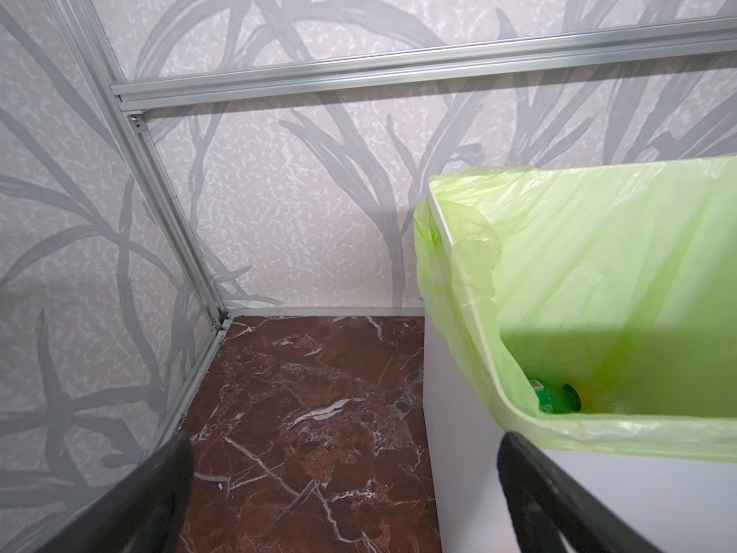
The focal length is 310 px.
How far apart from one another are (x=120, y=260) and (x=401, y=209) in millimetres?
440

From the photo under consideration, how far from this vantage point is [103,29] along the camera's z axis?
37.8 centimetres

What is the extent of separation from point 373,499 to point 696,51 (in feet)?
1.948

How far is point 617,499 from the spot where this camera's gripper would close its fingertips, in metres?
0.157

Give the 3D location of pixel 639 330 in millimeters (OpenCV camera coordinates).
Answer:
(307, 58, 377)

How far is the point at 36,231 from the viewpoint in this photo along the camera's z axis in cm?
32.8

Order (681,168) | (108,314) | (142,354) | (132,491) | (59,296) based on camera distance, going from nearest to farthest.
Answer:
(132,491) → (681,168) → (59,296) → (108,314) → (142,354)

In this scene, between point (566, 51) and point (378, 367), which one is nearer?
point (566, 51)

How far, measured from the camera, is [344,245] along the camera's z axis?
0.564 m

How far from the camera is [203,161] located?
0.477 meters

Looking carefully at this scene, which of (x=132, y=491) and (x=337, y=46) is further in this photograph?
(x=337, y=46)

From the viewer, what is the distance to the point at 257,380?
0.509 metres

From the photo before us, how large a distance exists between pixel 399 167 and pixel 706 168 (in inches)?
12.51

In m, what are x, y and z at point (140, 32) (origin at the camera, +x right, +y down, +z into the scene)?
(-0.297, -0.296, 0.380)

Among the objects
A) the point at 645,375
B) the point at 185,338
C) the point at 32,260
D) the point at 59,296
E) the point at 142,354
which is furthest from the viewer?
the point at 185,338

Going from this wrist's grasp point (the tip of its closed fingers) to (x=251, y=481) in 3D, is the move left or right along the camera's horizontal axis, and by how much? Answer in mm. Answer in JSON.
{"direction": "left", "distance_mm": 147}

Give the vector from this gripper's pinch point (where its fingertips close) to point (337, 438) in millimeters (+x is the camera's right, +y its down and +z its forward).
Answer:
(-37, 162, 340)

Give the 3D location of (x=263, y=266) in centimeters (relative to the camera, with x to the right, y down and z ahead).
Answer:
(-20.9, -1.8, 59.7)

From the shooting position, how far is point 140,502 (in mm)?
67

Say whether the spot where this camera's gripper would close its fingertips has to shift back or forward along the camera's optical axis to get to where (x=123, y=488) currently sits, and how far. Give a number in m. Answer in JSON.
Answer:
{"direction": "back", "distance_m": 0.028}

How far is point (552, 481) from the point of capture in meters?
0.076

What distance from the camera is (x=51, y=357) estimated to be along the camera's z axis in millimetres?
342

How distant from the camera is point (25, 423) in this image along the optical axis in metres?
0.315

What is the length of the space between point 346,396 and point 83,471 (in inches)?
14.02

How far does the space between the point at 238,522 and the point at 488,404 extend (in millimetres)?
382

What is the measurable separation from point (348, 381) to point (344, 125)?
367 millimetres

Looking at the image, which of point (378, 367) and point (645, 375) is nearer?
point (645, 375)
